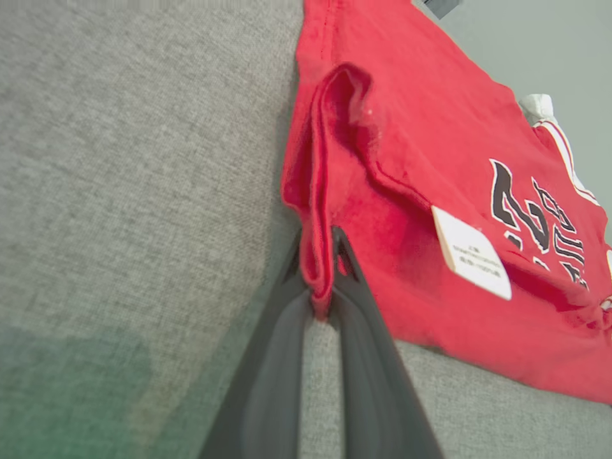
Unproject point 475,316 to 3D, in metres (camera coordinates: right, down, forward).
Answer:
(0.082, 0.042, 0.147)

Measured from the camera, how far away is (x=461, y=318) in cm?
14.1

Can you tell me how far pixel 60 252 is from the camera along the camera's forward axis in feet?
0.232

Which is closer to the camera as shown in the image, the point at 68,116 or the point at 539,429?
the point at 68,116

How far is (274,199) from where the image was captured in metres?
0.104

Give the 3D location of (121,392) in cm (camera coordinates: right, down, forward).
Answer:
(-4.2, 3.8, 7.2)

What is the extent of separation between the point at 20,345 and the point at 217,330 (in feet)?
0.138

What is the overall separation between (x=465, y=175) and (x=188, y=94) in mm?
151

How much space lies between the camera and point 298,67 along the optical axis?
0.123 m

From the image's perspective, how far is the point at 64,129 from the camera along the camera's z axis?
76 mm

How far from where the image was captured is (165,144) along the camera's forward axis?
8.8cm

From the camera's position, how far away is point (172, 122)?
91mm

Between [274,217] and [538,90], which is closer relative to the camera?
[274,217]

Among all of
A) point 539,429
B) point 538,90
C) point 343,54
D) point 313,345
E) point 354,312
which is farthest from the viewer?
point 538,90

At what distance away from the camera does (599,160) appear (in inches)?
27.66

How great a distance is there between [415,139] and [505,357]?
11.9 cm

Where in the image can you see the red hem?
(318,191)

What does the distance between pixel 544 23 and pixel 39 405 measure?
74.1 centimetres
